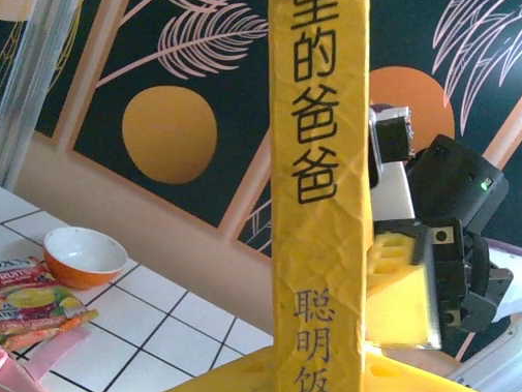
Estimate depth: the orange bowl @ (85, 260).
The distance from the camera to the orange bowl @ (85, 260) is 0.633 metres.
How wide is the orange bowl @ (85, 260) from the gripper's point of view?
The real width of the orange bowl @ (85, 260) is roughly 0.116 metres.
